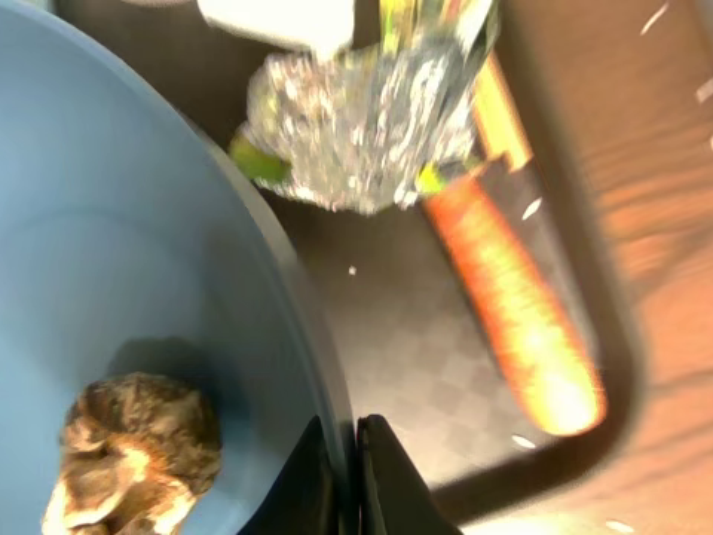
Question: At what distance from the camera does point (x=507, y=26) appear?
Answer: 20.9 centimeters

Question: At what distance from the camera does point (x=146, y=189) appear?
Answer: 10.8 centimeters

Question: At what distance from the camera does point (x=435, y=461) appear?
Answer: 19.4 centimeters

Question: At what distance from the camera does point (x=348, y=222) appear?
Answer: 20.0 centimeters

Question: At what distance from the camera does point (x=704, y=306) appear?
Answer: 20.7 centimeters

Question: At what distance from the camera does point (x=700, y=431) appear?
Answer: 20.3 centimeters

